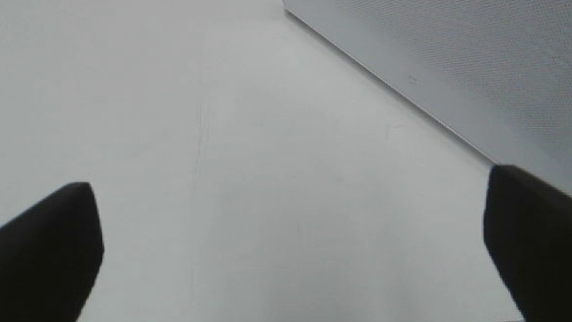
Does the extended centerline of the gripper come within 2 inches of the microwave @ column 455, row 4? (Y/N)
N
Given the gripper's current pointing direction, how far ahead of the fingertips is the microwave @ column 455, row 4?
244 millimetres
